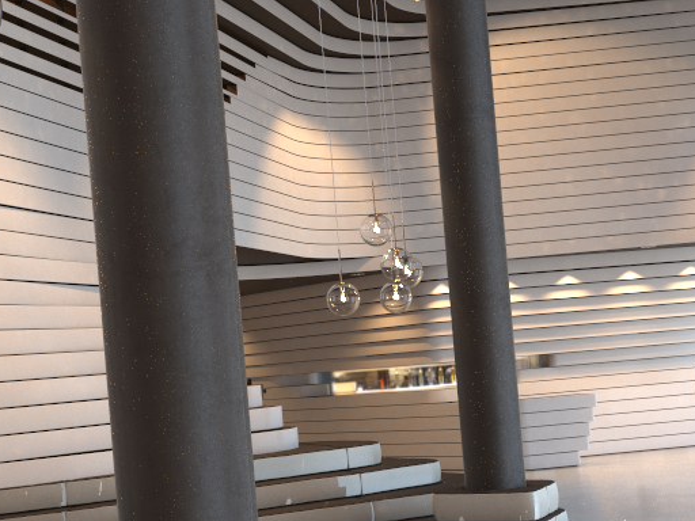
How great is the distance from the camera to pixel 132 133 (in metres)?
3.11

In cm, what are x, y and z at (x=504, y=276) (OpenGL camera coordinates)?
(96, -10, -737)

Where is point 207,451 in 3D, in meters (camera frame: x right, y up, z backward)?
(-0.36, -0.49, -3.06)

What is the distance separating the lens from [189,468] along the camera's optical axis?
3040 mm

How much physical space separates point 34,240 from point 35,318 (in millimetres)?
632

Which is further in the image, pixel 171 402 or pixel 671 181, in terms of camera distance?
pixel 671 181

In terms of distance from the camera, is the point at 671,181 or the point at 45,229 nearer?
the point at 45,229

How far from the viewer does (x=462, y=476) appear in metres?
9.63

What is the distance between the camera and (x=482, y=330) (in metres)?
7.27

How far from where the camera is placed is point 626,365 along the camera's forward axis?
1646 cm

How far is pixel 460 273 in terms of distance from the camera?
7.34 metres

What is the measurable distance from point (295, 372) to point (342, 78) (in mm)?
4681

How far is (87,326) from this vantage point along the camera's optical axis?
30.1 feet

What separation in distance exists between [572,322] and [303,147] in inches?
171

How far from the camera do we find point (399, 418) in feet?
54.1

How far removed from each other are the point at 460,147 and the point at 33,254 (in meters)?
3.43

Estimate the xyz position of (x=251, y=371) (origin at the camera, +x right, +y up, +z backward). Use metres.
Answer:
(-1.48, -1.72, -18.49)

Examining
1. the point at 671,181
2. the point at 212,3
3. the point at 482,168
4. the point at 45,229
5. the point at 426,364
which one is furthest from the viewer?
the point at 426,364

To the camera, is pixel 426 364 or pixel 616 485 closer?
pixel 616 485

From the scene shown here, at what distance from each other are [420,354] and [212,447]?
13098 millimetres

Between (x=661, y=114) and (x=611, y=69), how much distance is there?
0.84 m

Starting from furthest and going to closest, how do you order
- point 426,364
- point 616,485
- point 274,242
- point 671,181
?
point 426,364, point 671,181, point 274,242, point 616,485

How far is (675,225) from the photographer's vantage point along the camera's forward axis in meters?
15.1
